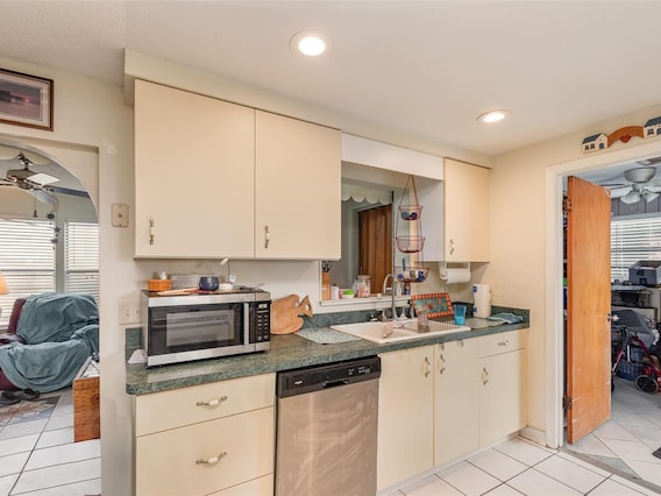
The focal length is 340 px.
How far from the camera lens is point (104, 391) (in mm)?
1789

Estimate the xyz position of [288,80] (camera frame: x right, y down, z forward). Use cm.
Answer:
(-22, -88, 181)

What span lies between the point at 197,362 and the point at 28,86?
1.52m

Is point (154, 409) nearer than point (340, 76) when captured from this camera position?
Yes

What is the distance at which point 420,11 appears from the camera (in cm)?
129

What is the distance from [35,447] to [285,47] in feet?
11.0

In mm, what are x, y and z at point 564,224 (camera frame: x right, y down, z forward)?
(1871, -190, 2774)

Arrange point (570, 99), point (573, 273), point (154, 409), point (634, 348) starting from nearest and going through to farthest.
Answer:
point (154, 409)
point (570, 99)
point (573, 273)
point (634, 348)

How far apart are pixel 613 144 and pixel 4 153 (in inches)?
143

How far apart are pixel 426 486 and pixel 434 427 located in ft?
1.16

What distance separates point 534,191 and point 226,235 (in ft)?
7.75

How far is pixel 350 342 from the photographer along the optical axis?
1954 millimetres

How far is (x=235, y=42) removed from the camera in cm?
150

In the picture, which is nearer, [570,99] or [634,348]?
[570,99]

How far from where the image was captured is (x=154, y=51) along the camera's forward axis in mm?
1568

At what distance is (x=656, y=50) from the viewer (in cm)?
156

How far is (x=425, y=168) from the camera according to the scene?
266 cm

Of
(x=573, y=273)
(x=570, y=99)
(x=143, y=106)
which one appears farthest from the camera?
(x=573, y=273)

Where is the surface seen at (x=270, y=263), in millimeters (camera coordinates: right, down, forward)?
(-391, 103, 2238)

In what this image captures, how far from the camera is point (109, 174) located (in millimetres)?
1816

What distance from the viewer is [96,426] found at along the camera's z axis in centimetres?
187

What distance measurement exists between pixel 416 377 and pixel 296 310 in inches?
33.2

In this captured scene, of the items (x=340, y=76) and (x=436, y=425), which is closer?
(x=340, y=76)
